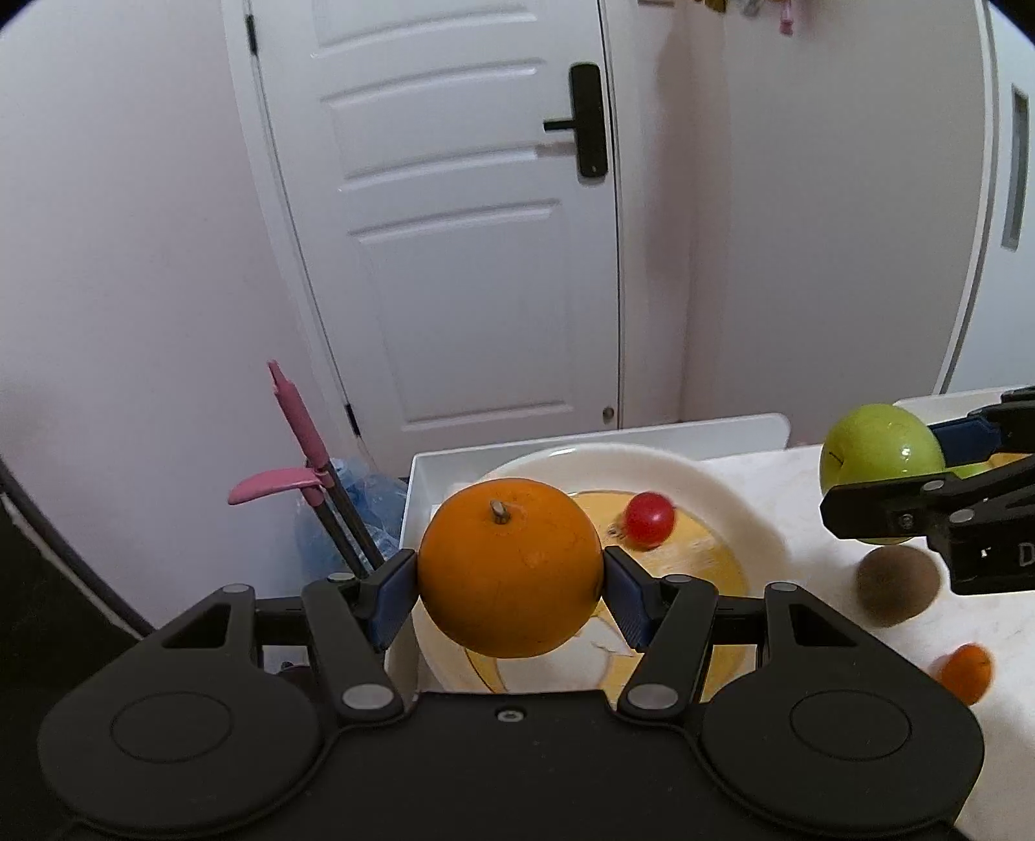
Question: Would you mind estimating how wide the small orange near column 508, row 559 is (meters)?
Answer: Somewhere near 0.053m.

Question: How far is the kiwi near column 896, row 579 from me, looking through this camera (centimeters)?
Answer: I'd say 19.8cm.

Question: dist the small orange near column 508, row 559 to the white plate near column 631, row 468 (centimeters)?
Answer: Just about 19.5cm.

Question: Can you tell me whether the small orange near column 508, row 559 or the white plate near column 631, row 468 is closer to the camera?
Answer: The small orange sits closer.

